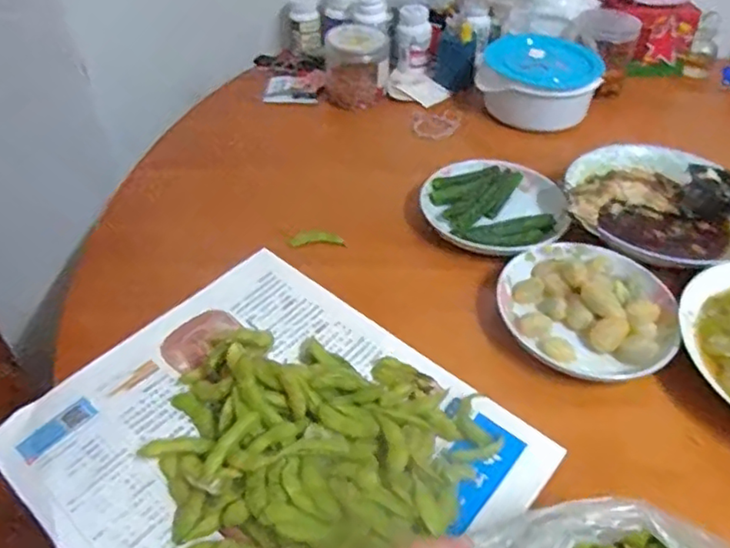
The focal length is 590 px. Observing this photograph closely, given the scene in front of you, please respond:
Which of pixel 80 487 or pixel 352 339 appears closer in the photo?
pixel 80 487

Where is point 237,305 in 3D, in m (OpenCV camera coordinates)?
(-0.116, 0.028, 0.551)

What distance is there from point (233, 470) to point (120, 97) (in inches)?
29.40

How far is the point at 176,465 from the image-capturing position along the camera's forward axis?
0.43m

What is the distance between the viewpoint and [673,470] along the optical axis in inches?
18.66

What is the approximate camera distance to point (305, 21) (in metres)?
0.92

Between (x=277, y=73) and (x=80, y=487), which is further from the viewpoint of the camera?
(x=277, y=73)

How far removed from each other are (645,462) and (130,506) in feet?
1.29

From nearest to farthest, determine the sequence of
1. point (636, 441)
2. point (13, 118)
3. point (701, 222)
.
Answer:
point (636, 441)
point (701, 222)
point (13, 118)

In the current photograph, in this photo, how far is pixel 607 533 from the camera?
354 millimetres

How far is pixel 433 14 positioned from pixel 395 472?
0.71 metres

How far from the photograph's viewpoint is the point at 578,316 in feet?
1.67

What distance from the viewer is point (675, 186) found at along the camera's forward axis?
2.033ft

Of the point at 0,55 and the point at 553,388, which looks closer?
the point at 553,388

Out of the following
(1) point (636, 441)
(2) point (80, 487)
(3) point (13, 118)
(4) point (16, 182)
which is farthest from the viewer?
(4) point (16, 182)

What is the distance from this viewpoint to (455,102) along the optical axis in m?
0.83

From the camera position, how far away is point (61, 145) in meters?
0.94

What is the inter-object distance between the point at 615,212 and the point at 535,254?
13.6cm

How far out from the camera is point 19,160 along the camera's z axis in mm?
921

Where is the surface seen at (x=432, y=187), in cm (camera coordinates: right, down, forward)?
(7.5, -9.6, 64.8)

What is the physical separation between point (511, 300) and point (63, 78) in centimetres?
71.9

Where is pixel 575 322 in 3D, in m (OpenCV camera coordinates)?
(0.181, 0.042, 0.507)

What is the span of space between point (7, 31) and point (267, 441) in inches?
25.18
